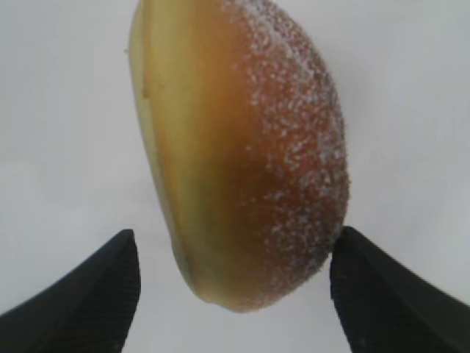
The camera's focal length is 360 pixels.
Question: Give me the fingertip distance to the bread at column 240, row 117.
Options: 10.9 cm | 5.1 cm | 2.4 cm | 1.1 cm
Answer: 5.1 cm

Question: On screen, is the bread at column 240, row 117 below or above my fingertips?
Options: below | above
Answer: above

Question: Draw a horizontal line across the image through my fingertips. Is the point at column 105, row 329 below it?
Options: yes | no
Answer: yes

